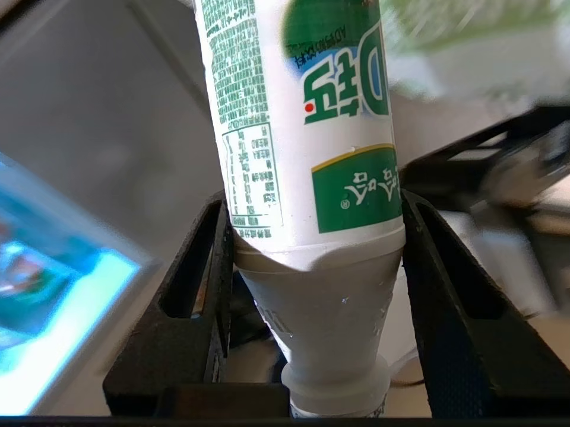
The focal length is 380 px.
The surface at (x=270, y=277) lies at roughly 11 centimetres from the camera.
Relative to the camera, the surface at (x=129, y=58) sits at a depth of 74 centimetres.
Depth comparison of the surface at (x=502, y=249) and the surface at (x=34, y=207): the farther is the surface at (x=34, y=207).
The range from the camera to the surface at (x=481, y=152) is 60 centimetres.
